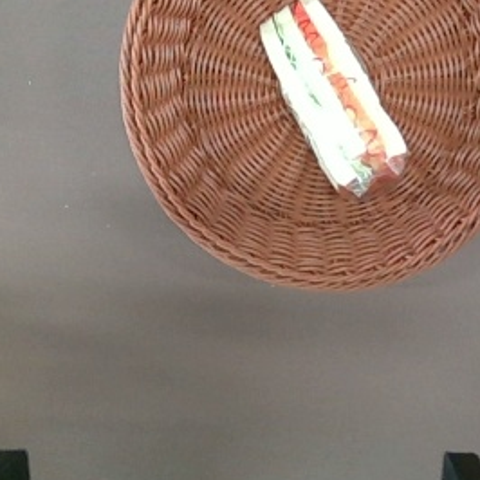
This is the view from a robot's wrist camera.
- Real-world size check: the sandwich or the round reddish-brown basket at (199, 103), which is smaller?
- the sandwich
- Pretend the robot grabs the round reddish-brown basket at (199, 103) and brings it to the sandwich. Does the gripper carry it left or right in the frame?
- right
